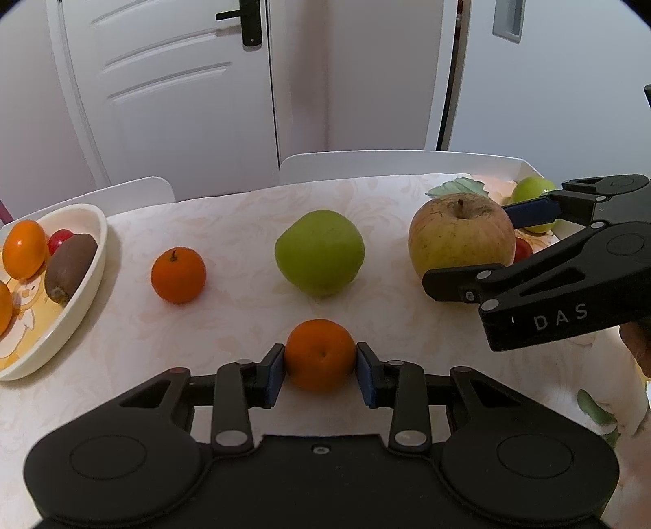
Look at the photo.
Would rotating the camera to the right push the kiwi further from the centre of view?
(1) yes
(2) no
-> 1
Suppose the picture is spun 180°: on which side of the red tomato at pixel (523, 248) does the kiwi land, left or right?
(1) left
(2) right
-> 2
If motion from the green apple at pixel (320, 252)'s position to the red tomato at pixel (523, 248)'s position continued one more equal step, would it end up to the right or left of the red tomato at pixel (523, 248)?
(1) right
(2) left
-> 1
